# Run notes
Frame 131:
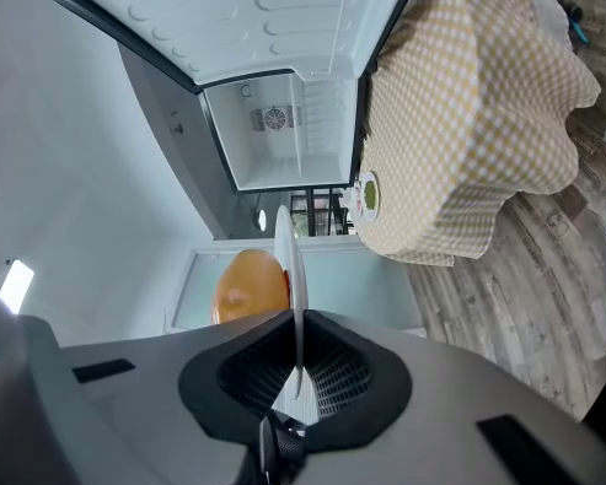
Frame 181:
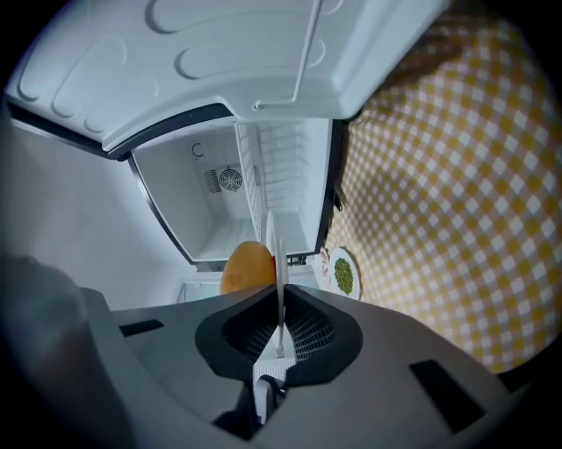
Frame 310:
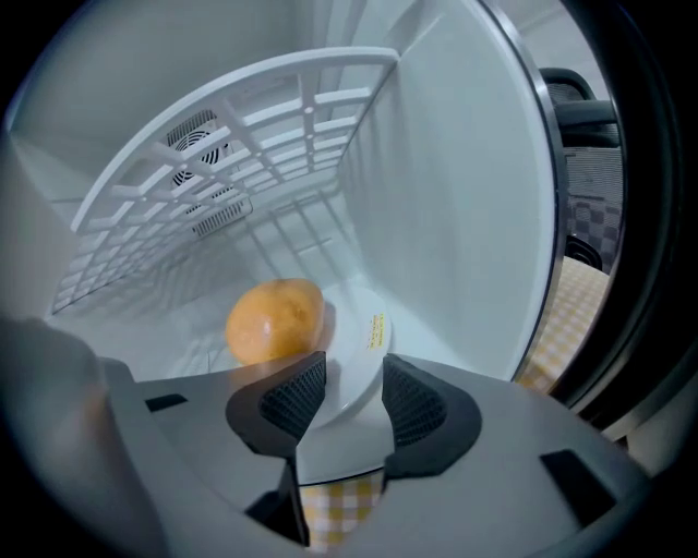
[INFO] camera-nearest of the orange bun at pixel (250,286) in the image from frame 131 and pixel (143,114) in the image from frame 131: the orange bun at pixel (250,286) in the image from frame 131
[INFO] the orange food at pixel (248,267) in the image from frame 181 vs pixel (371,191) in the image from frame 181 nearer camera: the orange food at pixel (248,267) in the image from frame 181
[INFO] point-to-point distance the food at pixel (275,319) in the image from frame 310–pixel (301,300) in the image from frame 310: 2.4 cm
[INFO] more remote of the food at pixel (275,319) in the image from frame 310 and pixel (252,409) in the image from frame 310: the food at pixel (275,319) in the image from frame 310
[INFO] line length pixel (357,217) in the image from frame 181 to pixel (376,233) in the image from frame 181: 5.9 cm
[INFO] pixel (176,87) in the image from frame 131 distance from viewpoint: 183.7 cm
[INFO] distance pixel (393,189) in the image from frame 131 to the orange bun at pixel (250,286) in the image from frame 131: 40.0 cm
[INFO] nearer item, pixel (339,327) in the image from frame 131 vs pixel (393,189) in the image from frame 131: pixel (339,327) in the image from frame 131
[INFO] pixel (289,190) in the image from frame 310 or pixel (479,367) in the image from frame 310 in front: pixel (479,367) in the image from frame 310
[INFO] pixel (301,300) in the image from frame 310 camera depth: 12.1 cm
